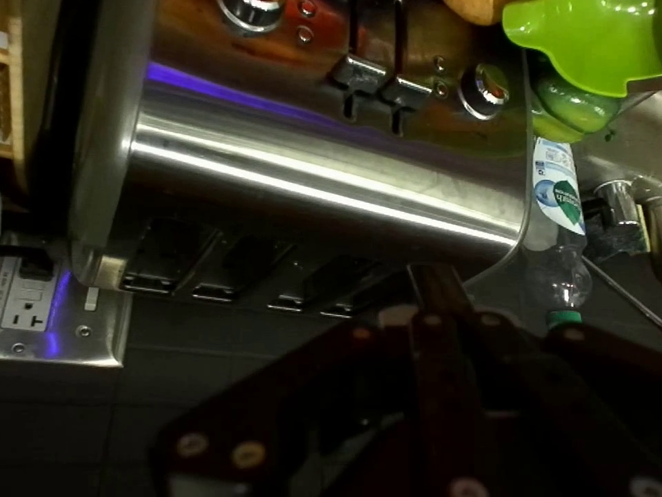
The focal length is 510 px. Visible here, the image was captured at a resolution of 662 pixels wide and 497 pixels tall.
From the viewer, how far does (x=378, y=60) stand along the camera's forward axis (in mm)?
312

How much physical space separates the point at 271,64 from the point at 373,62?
56mm

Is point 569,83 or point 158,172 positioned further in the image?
point 569,83

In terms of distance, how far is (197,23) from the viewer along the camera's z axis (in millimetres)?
263

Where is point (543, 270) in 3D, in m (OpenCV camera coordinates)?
(0.217, 0.022, 0.514)

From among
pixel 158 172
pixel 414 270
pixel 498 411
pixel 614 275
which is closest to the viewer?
pixel 498 411

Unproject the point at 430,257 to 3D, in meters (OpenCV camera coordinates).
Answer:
(0.069, 0.006, 0.348)

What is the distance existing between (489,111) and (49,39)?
334 mm

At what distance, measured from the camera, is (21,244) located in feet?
1.444

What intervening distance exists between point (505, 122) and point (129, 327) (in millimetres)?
356

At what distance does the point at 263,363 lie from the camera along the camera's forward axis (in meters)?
0.494

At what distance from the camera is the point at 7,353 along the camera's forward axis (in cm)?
41.5

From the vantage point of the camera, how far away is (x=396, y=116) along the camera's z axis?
312mm

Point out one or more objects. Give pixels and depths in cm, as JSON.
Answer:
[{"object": "wall outlet", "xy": [28, 307], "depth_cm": 42.7}, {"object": "toaster", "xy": [314, 186], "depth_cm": 29.2}]

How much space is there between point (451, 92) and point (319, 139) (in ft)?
0.350

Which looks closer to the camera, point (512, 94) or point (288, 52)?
point (288, 52)

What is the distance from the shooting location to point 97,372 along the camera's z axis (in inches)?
17.22

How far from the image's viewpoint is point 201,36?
0.264m
